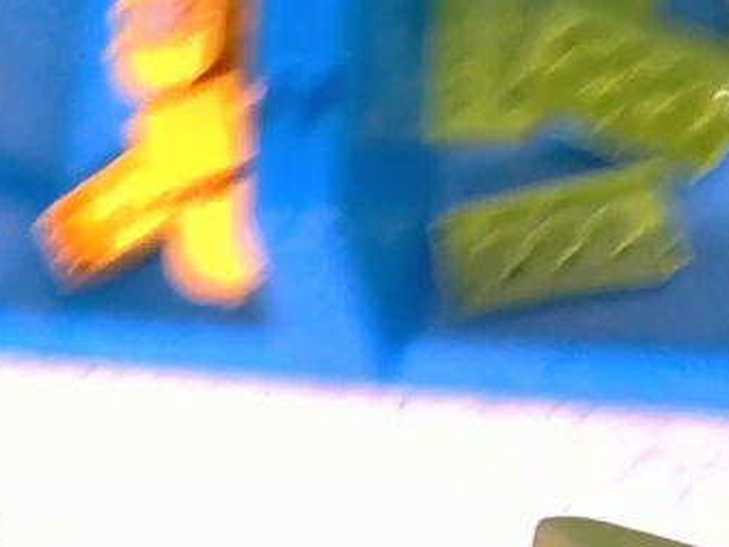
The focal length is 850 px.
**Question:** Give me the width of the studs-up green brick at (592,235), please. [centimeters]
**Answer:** Around 3.4 centimeters.

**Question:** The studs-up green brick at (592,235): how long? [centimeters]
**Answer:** Around 6.9 centimeters.

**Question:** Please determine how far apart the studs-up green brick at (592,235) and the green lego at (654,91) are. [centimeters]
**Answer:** Around 4.5 centimeters.

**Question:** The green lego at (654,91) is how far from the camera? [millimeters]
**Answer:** Around 244 millimeters.

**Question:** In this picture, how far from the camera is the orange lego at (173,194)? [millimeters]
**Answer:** Around 278 millimeters.

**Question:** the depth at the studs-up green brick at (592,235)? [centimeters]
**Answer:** Around 24.7 centimeters.

